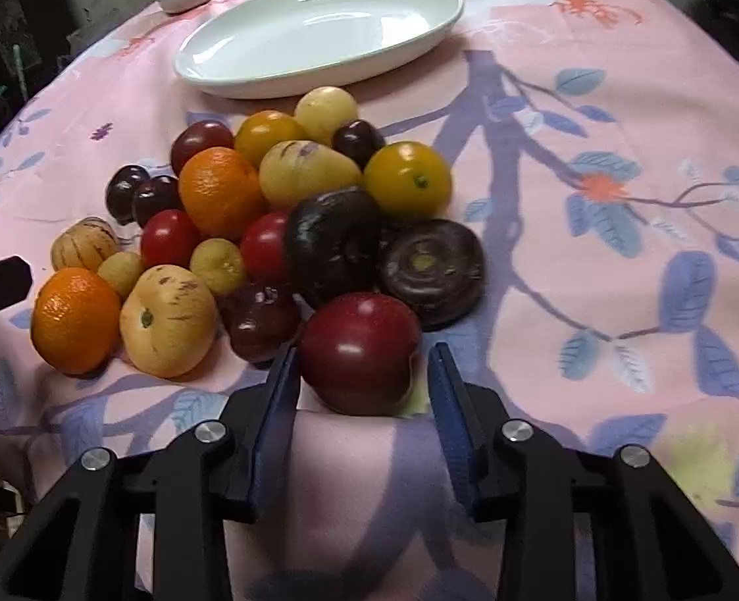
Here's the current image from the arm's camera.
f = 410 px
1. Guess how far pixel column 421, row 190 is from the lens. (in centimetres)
15.2 centimetres
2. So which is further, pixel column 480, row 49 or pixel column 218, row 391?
pixel column 480, row 49
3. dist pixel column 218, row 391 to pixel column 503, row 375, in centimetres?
10.6 centimetres
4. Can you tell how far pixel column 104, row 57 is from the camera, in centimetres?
43.6 centimetres
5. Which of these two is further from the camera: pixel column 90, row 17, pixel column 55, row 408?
pixel column 90, row 17
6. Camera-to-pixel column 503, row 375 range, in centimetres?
13.6 centimetres
